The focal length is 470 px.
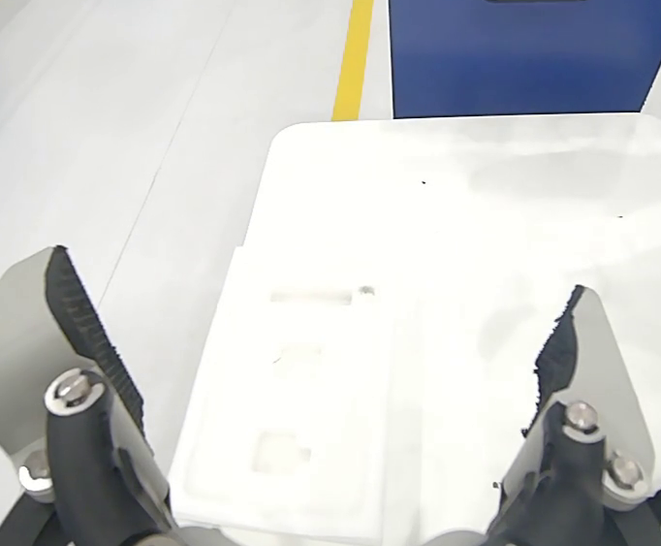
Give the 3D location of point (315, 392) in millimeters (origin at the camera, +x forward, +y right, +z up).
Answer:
(469, -15, -120)

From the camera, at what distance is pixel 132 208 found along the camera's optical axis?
156.3cm

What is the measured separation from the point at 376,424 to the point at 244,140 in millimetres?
1437

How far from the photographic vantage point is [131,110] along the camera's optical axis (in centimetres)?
189.4

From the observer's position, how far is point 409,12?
26.45 inches

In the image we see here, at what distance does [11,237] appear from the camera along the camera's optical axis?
61.77 inches

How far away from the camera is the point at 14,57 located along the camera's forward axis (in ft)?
7.690

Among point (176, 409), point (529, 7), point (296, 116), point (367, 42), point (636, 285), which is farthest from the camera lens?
point (367, 42)

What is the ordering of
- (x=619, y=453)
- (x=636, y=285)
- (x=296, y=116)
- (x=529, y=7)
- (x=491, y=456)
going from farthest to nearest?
1. (x=296, y=116)
2. (x=529, y=7)
3. (x=636, y=285)
4. (x=491, y=456)
5. (x=619, y=453)

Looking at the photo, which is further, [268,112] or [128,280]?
[268,112]

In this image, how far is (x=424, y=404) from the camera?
18.79 inches

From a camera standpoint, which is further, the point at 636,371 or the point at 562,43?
the point at 562,43

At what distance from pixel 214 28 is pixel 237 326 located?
2121 mm

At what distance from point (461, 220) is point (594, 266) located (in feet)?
0.543

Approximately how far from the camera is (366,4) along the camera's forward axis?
2.112 metres

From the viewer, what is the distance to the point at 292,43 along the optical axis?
2.013 meters

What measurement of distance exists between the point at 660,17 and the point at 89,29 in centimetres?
266.1

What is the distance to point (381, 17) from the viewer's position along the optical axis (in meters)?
2.031

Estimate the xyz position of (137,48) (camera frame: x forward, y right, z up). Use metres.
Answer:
(2.186, -0.934, 1.081)

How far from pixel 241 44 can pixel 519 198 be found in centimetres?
184.1

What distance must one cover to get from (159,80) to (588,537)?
225.3 cm

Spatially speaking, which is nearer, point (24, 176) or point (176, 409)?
point (176, 409)

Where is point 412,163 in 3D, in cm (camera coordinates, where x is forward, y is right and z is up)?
(67.7, 12.0, 16.0)
